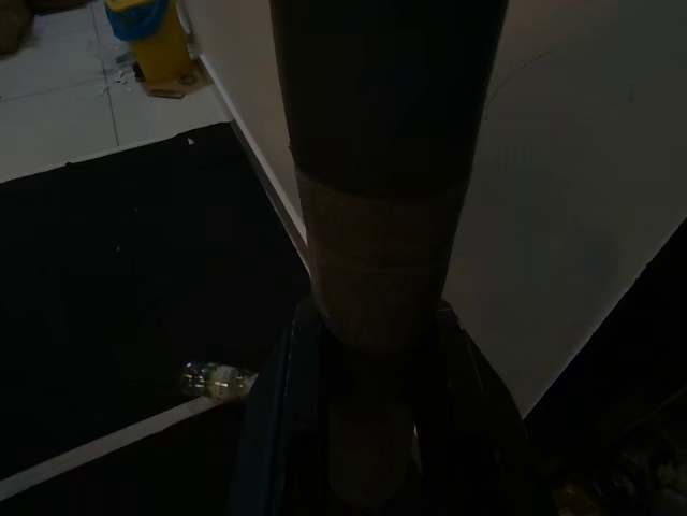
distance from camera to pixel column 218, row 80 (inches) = 48
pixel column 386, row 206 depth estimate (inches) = 2
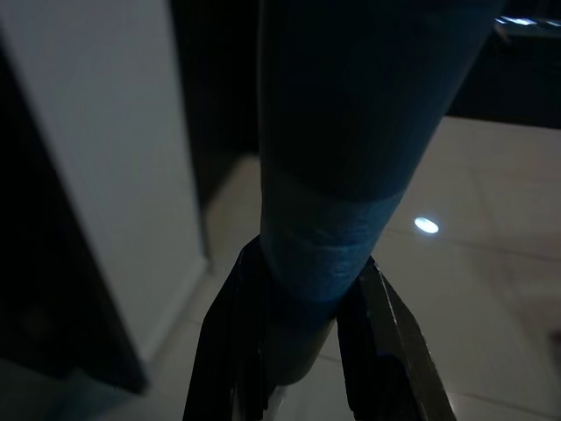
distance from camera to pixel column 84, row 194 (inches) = 20
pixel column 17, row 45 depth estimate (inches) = 15
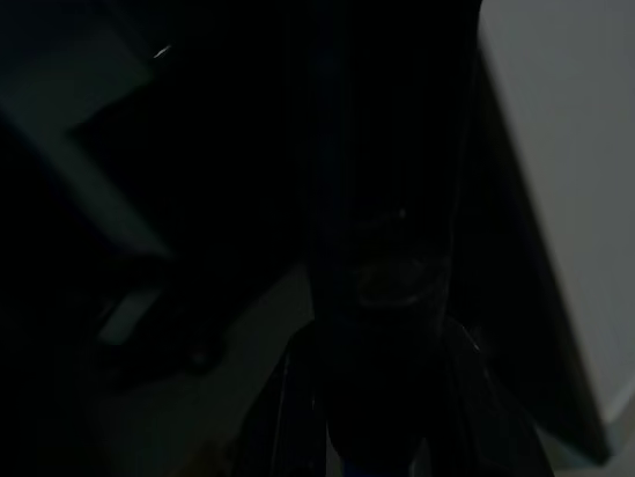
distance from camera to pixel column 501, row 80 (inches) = 18
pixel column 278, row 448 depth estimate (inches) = 3
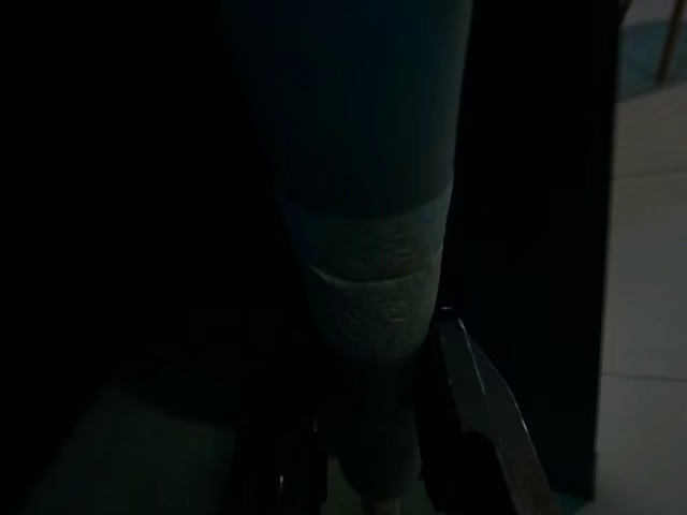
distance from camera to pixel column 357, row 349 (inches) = 3
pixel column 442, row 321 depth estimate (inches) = 3
